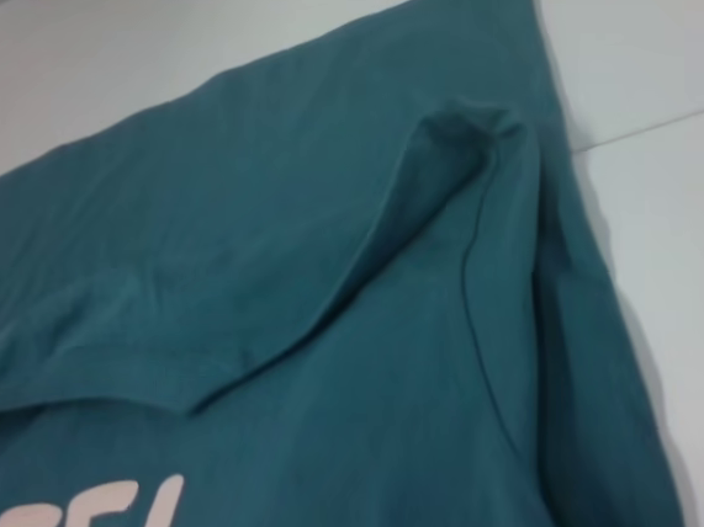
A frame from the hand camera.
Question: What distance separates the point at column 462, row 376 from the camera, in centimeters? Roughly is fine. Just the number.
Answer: 26

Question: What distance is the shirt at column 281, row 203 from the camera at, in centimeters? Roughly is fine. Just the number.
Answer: 39

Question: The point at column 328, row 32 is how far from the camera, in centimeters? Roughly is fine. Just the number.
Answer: 49

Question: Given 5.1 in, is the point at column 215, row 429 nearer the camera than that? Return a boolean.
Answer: False

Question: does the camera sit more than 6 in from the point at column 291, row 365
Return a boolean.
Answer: True

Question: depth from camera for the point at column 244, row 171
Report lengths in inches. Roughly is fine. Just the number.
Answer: 17

